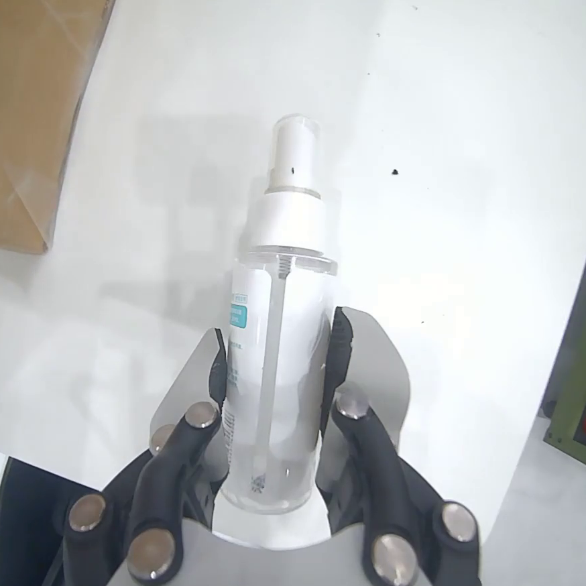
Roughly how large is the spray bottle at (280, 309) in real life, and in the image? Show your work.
Physical span: about 13.9 cm
Endpoints: (261, 511), (300, 115)
Span in the image = sqrt((300 - 261)^2 + (511 - 115)^2) = 398 px
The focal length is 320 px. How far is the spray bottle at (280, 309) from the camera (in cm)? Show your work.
Distance from the camera = focal length * physical span / span in the image = 320 * 13.9 / 398 = 11.2 cm
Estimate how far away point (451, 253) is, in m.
0.154
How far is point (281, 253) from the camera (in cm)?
10.2
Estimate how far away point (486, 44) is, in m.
0.144
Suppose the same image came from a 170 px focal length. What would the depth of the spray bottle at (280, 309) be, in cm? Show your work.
Distance from the camera = focal length * physical span / span in the image = 170 * 13.9 / 398 = 5.9 cm
